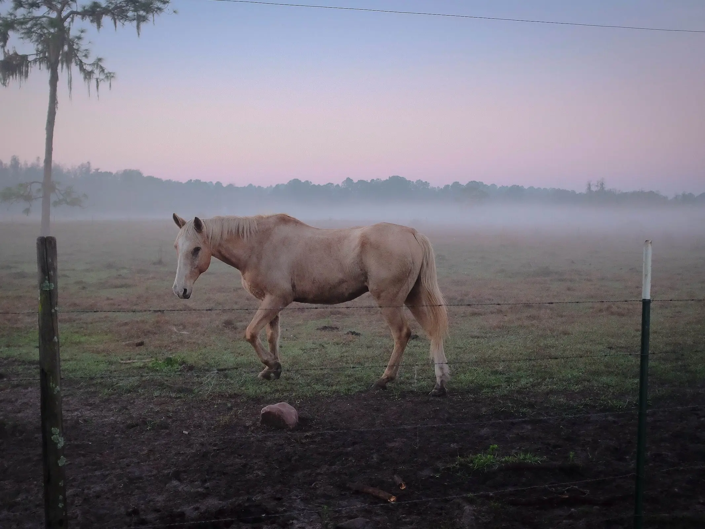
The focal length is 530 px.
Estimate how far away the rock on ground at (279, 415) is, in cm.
494.9
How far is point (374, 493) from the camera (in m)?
3.73
